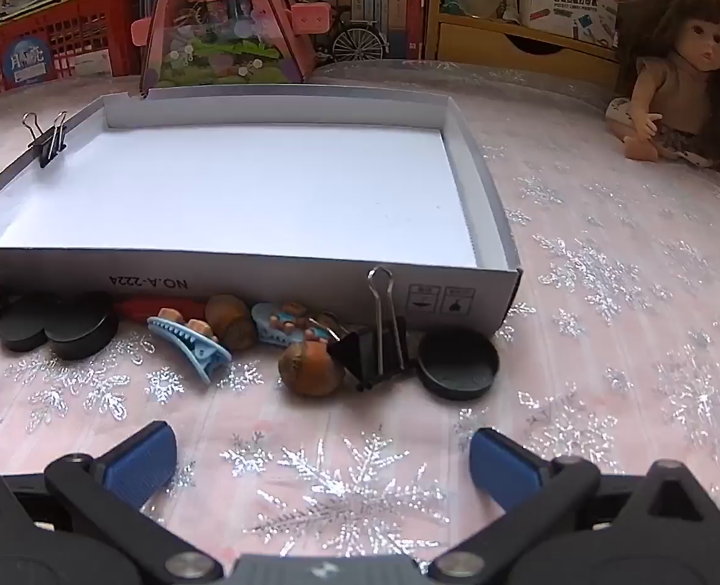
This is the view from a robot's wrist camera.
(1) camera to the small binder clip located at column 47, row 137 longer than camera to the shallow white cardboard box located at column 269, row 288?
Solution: yes
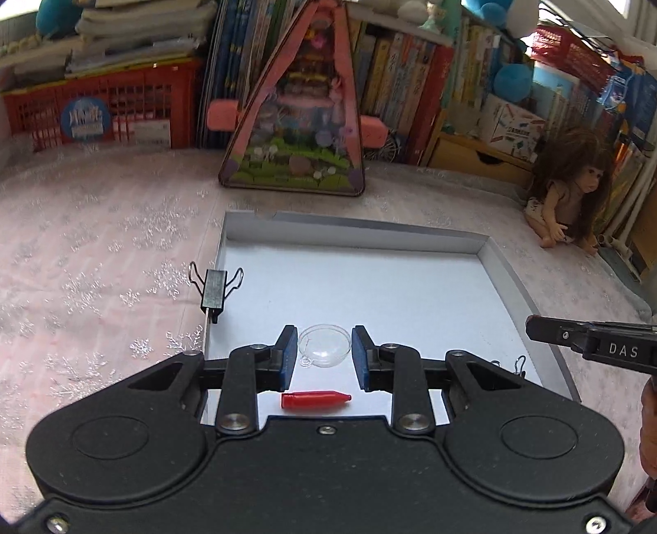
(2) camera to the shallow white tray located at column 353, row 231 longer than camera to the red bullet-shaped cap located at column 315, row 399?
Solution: yes
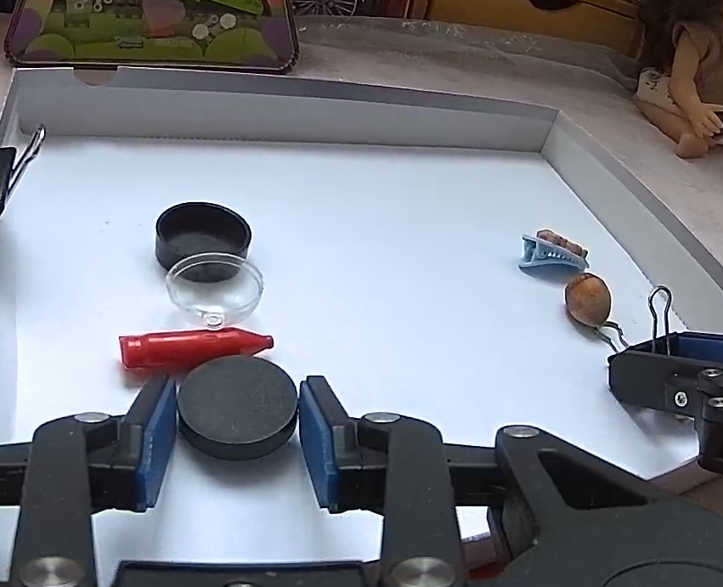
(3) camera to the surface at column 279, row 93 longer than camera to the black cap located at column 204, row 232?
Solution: yes
